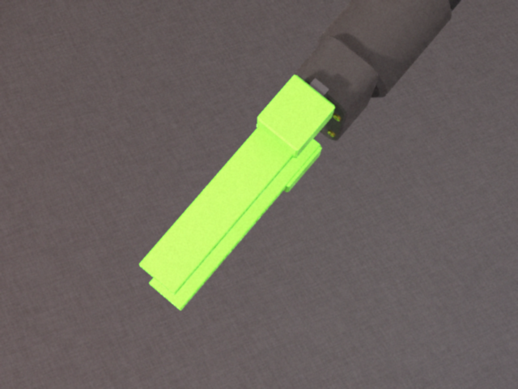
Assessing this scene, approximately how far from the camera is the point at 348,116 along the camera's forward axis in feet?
2.01

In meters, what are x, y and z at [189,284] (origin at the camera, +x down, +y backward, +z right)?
(0.050, -0.644, -0.039)

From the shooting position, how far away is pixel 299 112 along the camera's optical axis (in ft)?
1.90

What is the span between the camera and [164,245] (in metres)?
0.57

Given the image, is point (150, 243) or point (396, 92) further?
point (396, 92)

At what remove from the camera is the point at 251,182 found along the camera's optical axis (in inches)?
22.92

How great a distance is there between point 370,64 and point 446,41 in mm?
585

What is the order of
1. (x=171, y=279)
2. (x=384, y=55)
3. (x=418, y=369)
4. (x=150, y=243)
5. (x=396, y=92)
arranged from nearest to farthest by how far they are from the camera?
(x=171, y=279) → (x=384, y=55) → (x=418, y=369) → (x=150, y=243) → (x=396, y=92)

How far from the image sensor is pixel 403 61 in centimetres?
62.6

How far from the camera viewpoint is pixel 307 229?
100.4 cm

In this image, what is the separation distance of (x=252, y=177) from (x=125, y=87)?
54.5cm

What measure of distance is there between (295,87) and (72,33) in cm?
61.3

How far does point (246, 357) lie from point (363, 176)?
22.2 centimetres

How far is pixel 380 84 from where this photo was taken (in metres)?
0.62

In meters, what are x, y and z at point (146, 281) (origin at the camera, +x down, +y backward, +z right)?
(0.073, -0.961, -0.095)

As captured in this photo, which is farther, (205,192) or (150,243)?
(150,243)

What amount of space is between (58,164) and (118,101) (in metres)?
0.09

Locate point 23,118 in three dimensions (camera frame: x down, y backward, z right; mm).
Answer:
(-71, -1072, -220)

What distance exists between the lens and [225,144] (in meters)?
1.06

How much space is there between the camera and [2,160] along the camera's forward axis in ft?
3.41

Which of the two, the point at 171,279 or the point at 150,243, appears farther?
the point at 150,243

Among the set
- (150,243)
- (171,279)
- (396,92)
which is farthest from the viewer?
(396,92)

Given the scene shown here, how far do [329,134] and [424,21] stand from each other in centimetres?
8.2
